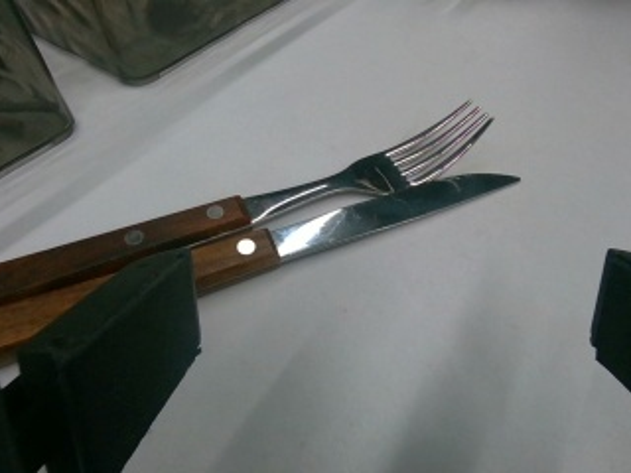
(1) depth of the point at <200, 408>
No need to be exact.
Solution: About 12 cm from the camera.
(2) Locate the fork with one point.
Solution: <371, 172>
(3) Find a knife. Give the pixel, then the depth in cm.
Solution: <391, 202>, 17 cm
